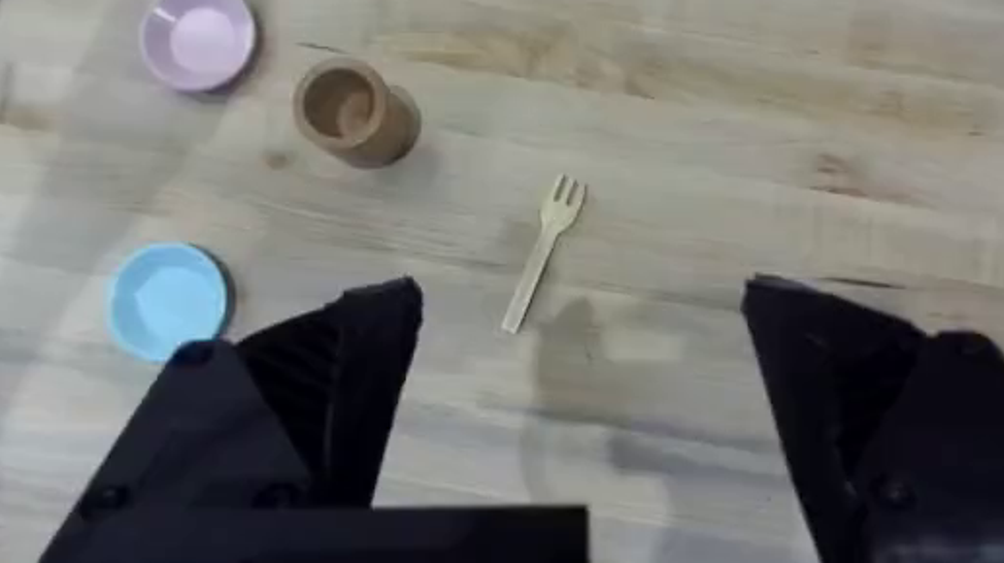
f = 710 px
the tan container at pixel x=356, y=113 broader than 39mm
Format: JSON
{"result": true}
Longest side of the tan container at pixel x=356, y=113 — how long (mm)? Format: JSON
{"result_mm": 77}
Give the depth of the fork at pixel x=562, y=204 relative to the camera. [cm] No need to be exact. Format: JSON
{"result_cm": 48}
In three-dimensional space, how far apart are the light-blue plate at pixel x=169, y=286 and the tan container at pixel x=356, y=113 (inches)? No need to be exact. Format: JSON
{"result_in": 7}
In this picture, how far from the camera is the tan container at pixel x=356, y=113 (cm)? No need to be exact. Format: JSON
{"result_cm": 47}
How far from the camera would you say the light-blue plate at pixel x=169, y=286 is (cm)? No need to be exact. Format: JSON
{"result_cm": 48}
